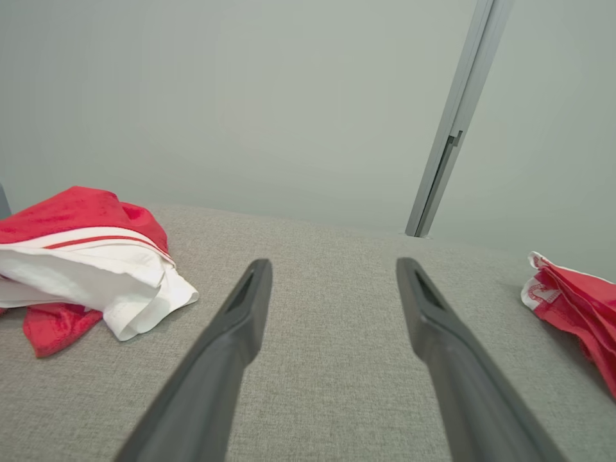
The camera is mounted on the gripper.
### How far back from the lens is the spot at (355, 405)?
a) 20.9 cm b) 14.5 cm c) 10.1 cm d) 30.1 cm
a)

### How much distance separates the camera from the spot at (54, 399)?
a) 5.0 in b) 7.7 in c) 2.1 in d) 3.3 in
b)

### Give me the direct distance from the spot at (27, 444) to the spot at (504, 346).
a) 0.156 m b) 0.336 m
b)

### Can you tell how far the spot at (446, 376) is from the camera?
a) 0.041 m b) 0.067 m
b)

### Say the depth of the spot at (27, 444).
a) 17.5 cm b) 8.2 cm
a)

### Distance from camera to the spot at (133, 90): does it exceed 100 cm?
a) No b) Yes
a)

